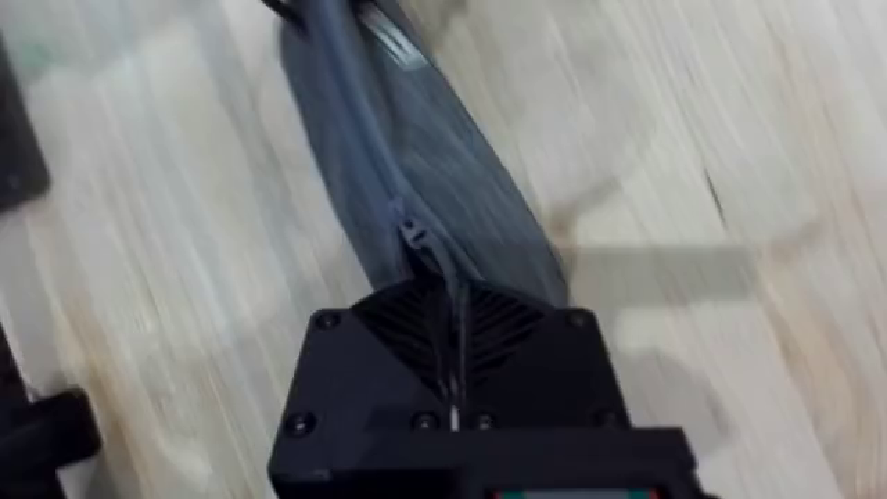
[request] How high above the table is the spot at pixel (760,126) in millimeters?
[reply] About 0 millimeters
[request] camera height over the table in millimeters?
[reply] About 298 millimeters
